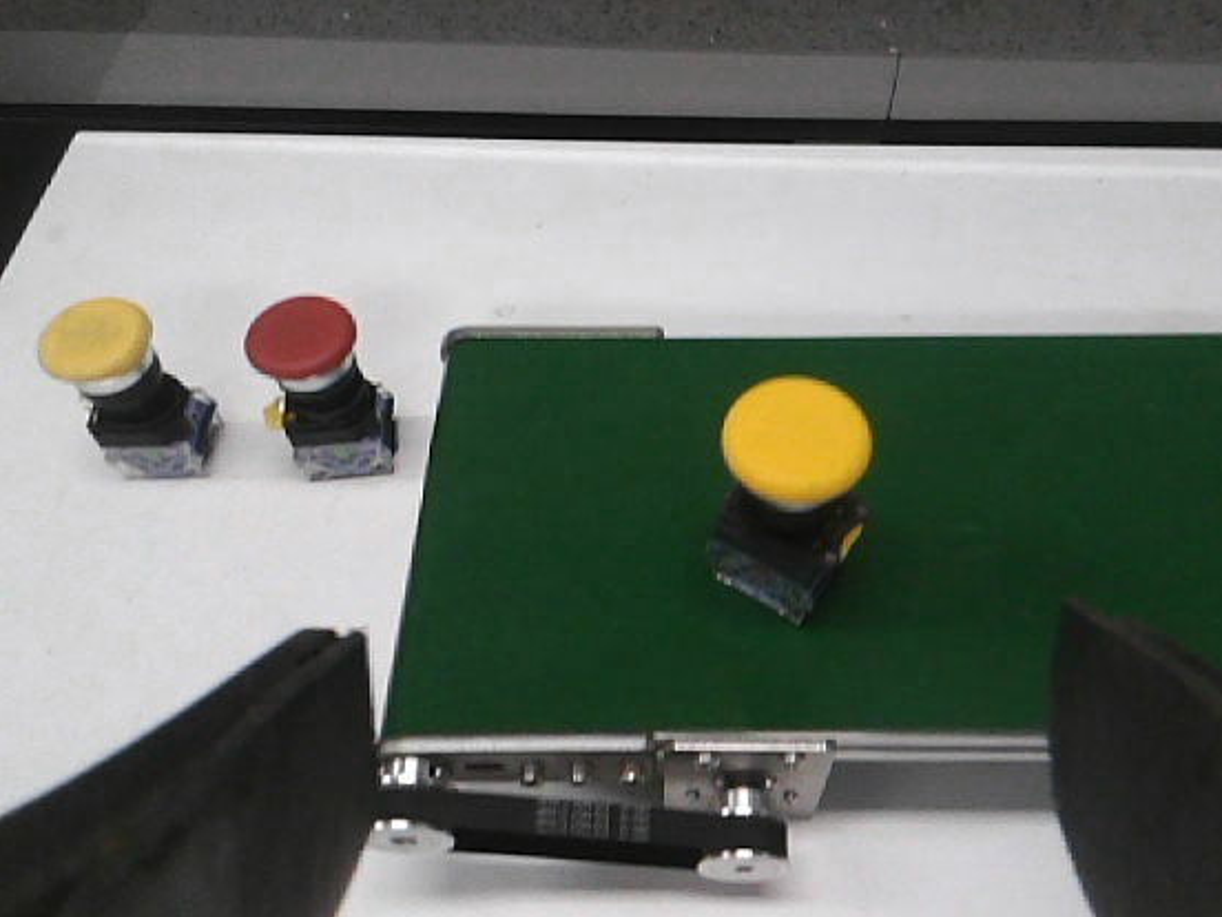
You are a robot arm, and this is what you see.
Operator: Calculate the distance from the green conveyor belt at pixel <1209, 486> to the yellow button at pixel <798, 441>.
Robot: ~15.5 centimeters
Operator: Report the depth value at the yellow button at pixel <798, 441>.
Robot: ~28.8 centimeters
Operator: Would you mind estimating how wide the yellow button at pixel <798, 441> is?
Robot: ~3.9 centimeters
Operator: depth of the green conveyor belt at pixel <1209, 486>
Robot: ~35.6 centimeters
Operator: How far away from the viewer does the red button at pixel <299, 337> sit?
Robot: ~38.2 centimeters
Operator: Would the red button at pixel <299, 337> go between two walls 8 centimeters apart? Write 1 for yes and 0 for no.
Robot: 1
